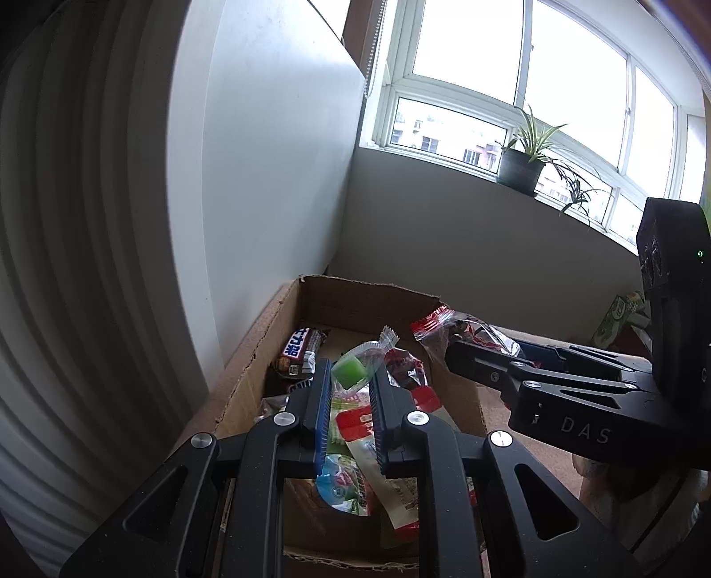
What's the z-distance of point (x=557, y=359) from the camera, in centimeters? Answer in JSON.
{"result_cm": 13.4}
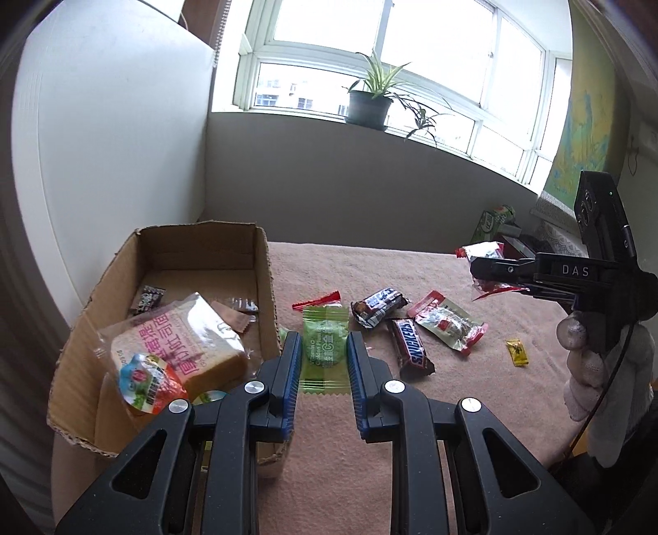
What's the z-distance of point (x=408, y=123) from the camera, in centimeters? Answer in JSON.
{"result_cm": 138.4}
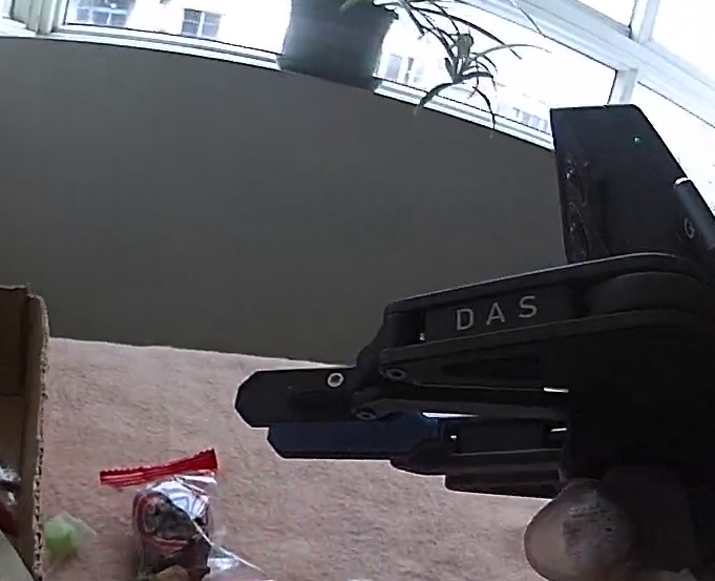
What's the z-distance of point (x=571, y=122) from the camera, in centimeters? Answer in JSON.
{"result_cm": 18.9}
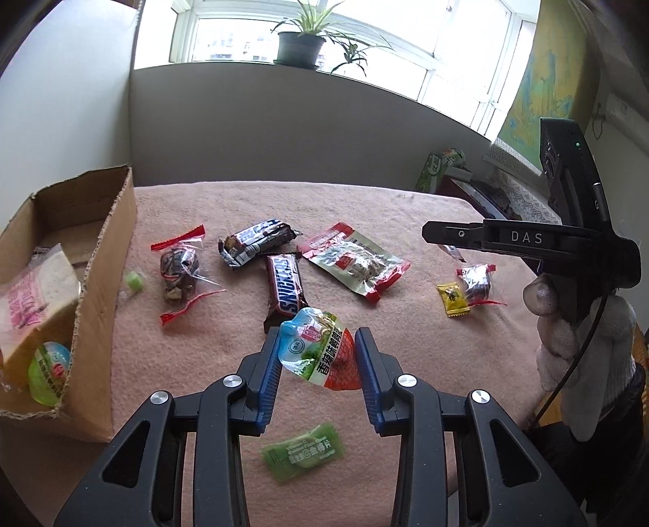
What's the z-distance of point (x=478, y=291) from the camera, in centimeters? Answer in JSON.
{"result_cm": 23.9}
